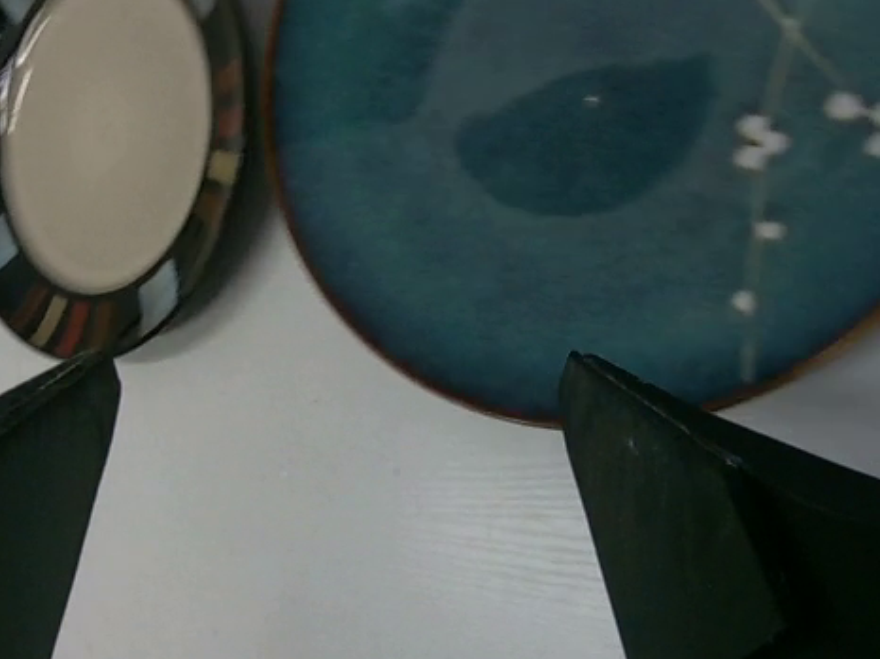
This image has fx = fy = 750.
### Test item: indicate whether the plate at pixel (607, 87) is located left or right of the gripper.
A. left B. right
B

